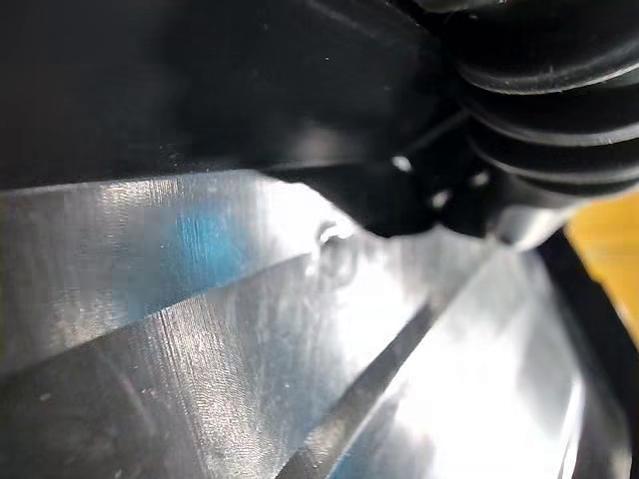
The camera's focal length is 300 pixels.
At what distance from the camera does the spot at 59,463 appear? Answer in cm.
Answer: 7.9 cm
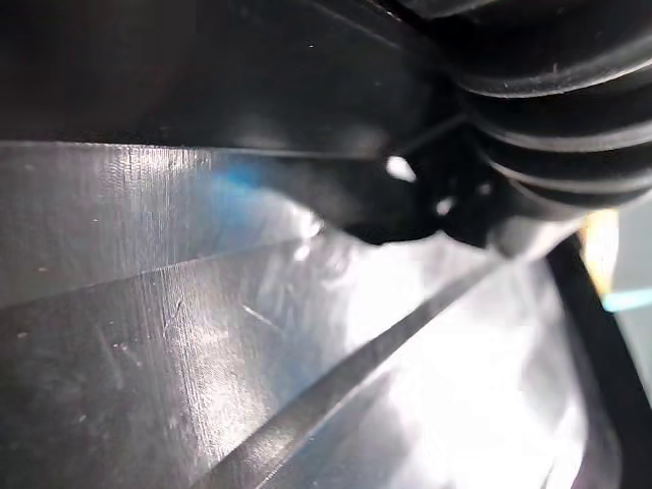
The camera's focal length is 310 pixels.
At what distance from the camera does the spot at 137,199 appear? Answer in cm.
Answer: 6.3 cm
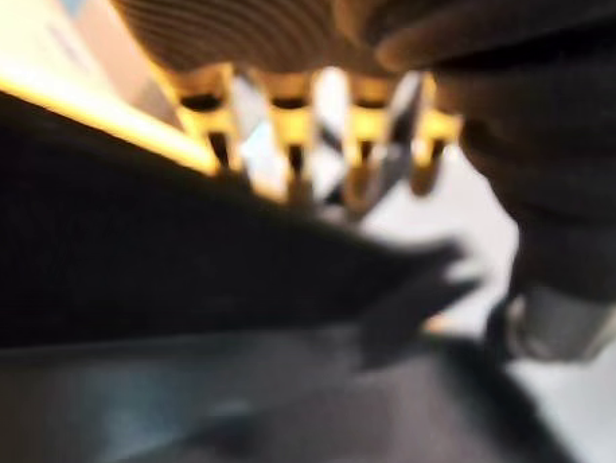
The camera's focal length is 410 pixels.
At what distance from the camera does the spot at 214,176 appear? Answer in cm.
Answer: 12.5 cm
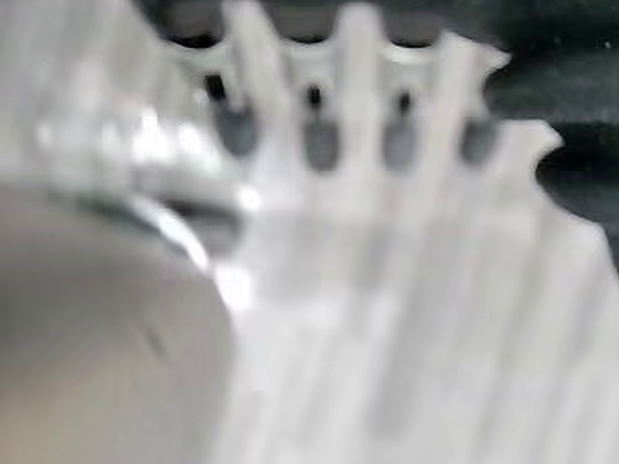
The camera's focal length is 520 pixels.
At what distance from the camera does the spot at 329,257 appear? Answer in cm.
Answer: 59.8 cm
